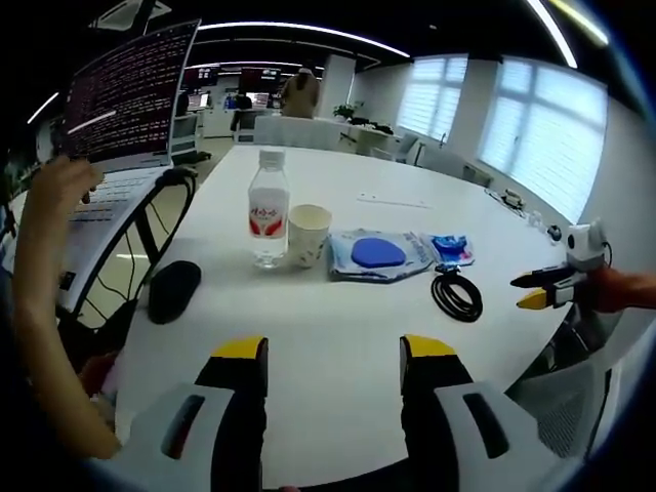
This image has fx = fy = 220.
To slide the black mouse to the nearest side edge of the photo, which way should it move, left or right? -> left
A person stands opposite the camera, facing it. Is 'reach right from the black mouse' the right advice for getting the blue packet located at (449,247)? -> no
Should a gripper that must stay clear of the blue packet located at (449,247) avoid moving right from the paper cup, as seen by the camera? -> yes
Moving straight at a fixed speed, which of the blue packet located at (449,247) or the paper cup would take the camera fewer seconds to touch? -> the paper cup
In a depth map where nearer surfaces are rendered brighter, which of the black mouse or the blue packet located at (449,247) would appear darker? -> the blue packet
